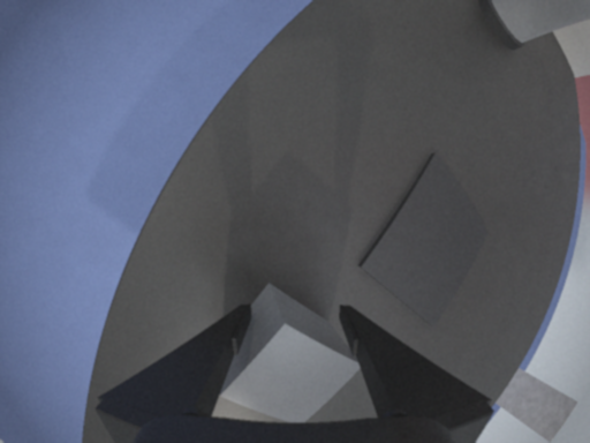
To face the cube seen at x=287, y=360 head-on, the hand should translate 0.3 centimetres left and 1.1 centimetres down.
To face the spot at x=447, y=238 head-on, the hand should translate 11.5 centimetres right and 3.0 centimetres up.
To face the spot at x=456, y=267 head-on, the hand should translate 13.0 centimetres right and 0.6 centimetres up.
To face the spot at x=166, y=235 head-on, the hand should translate 7.1 centimetres left and 3.8 centimetres up.
